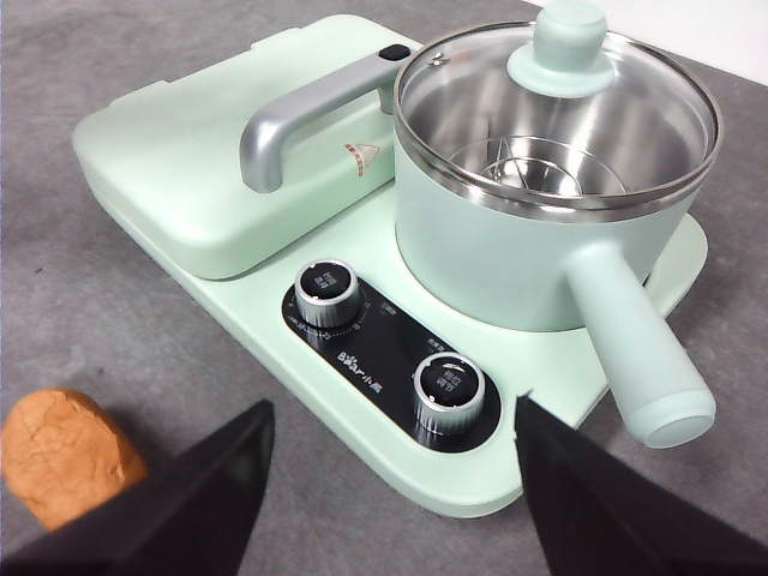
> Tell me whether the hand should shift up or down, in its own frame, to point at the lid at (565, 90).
up
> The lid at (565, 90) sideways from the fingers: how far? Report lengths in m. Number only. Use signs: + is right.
0.082
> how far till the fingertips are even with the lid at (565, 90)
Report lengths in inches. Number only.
6.8
